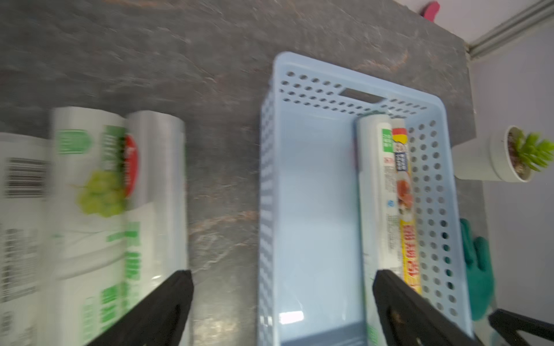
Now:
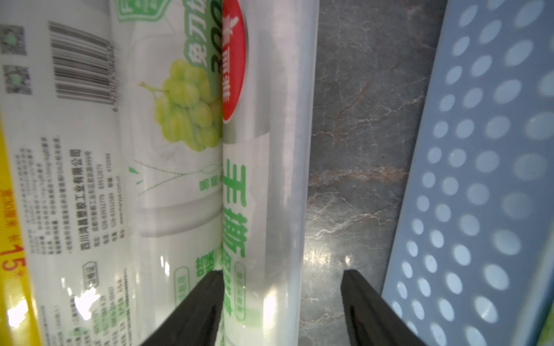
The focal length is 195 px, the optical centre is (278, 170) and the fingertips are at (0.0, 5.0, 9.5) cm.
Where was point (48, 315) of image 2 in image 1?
out of view
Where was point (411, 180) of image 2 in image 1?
[260, 216]
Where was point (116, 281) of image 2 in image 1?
[26, 329]
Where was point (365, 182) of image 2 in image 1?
[234, 222]
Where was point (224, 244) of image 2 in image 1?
[125, 278]
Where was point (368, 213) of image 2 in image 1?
[239, 243]
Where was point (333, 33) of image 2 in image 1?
[201, 141]
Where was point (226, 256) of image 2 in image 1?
[126, 285]
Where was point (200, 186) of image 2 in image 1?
[107, 239]
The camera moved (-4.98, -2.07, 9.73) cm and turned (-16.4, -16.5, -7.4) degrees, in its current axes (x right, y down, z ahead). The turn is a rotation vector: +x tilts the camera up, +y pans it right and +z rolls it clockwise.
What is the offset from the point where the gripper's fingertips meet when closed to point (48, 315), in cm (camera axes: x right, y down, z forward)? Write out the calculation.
In image 1: out of view, so can't triangulate
Depth ~ 9.1 cm
Right of the camera ~ -10.8 cm
Down from the camera ~ 6.4 cm
From the fingertips = (right, down, depth) - fingertips = (-10.8, 6.4, 9.1) - (0.0, 5.0, 9.5) = (-10.8, 1.4, -0.4) cm
Between the fingers? no
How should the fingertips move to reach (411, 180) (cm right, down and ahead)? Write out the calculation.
In image 1: (260, 216)
Lens distortion: small
With the camera's turn undone = (260, 216) rotated by (16.4, 16.5, 7.4) degrees = (315, 160)
Shift in x = 315 - 411 = -96 px
Pixels from centre = 315 - 278 = 37 px
Depth = (focal length * move right - pixels from centre * move ahead) / shift = (195 * (-4.98) - 37 * 9.73) / (-96) = (-971.1 - 360.01) / (-96) = -1331.11 / (-96) = 13.9 cm
Right of the camera = (x - centre x) * depth / focal length = (411 - 278) * 13.9 / 195 = 9.5 cm
Down from the camera = (y - centre y) * depth / focal length = (180 - 170) * 13.9 / 195 = 0.7 cm
From the fingertips = (right, down, depth) - fingertips = (9.5, 0.7, 13.9) - (0.0, 5.0, 9.5) = (9.5, -4.3, 4.4) cm
Between the fingers? no
